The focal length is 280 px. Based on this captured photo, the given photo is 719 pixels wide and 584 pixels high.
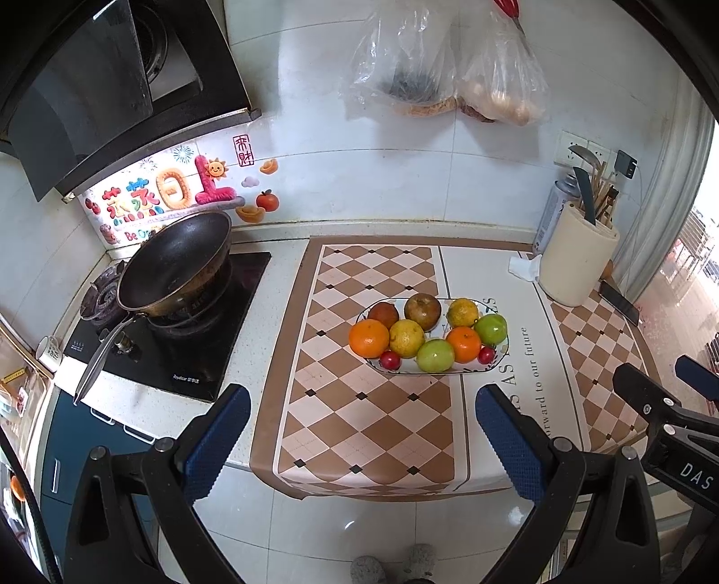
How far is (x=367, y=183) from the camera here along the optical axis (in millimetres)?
599

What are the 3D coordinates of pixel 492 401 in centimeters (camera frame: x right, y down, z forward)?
(5.2, 3.8, 9.6)

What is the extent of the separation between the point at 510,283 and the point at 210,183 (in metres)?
0.790

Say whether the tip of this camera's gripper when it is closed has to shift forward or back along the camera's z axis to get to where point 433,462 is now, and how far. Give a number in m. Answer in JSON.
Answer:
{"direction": "forward", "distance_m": 0.220}

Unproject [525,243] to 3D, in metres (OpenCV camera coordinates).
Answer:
(0.467, -0.175, 0.670)

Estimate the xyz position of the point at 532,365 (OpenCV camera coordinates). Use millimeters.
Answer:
(321, 113, 437)

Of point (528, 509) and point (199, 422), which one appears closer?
point (199, 422)

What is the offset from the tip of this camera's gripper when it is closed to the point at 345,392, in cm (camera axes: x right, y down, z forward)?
(-2.6, 10.8, 30.4)

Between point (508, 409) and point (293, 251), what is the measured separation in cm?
66.1

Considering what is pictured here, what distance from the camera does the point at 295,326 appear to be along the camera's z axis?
0.527m

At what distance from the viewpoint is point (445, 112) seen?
0.448 meters

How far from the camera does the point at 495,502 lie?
84.5 centimetres

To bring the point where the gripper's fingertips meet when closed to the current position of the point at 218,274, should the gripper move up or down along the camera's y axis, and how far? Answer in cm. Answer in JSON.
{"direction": "up", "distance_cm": 9.8}

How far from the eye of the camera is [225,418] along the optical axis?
87mm

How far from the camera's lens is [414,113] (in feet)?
1.404

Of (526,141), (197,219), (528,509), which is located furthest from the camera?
(528,509)

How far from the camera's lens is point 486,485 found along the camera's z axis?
36.0cm

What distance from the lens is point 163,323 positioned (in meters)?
0.469

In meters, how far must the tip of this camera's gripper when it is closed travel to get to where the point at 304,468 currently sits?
0.316

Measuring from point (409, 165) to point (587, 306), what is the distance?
55.2cm

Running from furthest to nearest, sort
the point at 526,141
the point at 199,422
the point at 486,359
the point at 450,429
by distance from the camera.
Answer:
1. the point at 526,141
2. the point at 486,359
3. the point at 450,429
4. the point at 199,422

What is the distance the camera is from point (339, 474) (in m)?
0.346

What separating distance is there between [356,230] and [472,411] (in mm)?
506

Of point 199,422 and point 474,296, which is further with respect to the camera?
point 474,296

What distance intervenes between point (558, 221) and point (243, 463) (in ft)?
2.509

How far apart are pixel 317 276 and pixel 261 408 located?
1.034 feet

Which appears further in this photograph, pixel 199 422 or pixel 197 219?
pixel 197 219
